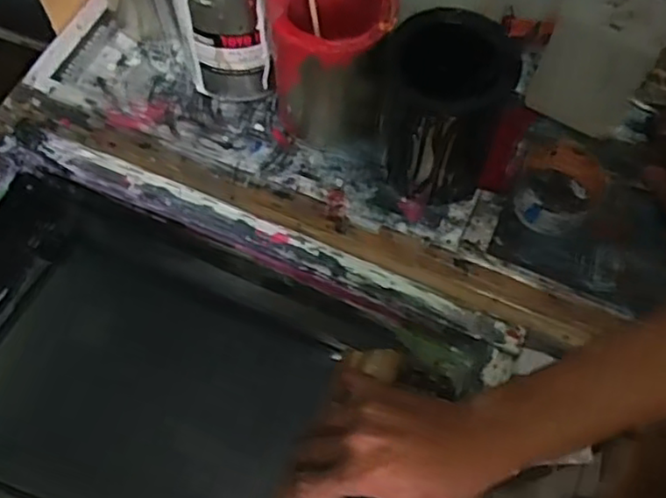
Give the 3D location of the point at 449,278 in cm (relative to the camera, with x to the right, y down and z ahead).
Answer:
(10.7, 2.7, 58.9)

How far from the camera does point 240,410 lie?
539 millimetres

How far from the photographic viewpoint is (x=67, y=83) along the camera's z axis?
670mm

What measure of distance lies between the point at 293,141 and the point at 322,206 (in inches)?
3.03

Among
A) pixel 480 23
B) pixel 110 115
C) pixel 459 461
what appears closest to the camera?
pixel 459 461

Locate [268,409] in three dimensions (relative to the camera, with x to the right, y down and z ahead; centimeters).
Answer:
(-5.3, 13.3, 53.9)

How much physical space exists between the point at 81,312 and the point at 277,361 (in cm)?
17.0

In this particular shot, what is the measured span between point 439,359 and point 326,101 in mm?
266

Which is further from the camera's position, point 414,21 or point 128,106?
point 128,106

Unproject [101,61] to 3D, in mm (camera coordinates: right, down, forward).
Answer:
(-234, -190, 681)

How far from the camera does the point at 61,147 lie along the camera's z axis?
0.591 meters

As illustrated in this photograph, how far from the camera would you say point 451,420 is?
1.354ft

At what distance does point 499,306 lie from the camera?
1.895 ft

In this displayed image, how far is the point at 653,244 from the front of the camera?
59.4 cm

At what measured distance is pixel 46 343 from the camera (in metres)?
0.545

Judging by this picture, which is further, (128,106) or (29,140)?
(128,106)

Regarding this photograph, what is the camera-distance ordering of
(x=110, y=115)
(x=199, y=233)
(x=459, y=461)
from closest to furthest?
(x=459, y=461) < (x=199, y=233) < (x=110, y=115)

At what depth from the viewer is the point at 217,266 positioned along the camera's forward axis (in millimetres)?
586

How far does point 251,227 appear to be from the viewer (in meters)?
0.562

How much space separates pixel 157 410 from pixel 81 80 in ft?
1.141

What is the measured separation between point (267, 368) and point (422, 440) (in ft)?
0.619

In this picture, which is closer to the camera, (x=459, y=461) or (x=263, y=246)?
(x=459, y=461)

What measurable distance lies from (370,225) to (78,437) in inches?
11.99
